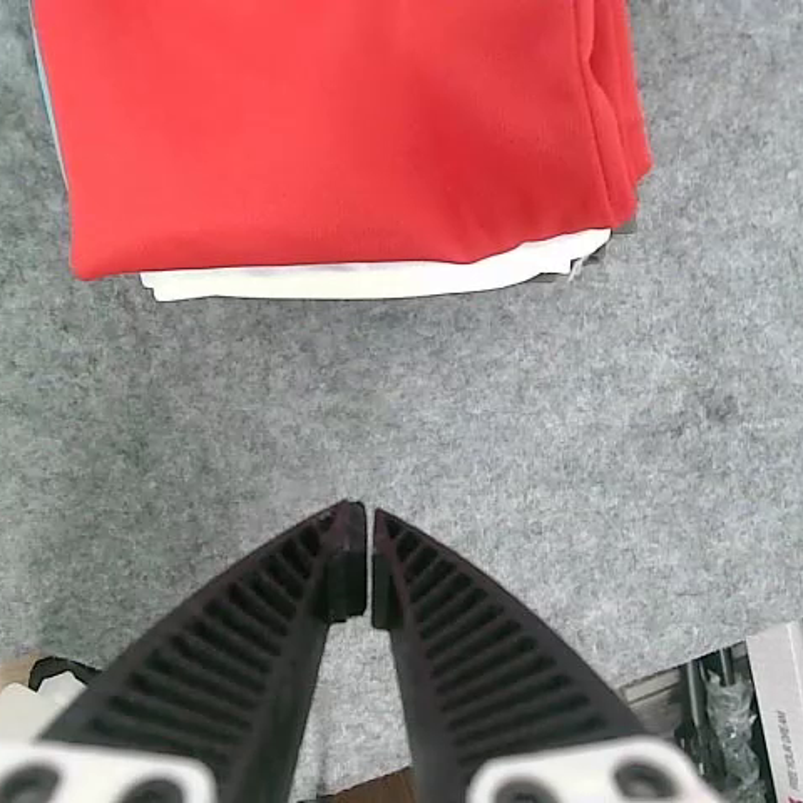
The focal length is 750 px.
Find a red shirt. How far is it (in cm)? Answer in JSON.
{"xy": [337, 117], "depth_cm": 18.2}
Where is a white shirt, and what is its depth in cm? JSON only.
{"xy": [370, 276], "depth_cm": 21.9}
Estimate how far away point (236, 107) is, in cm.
18.1
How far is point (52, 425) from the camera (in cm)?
25.0
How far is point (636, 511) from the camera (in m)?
0.299
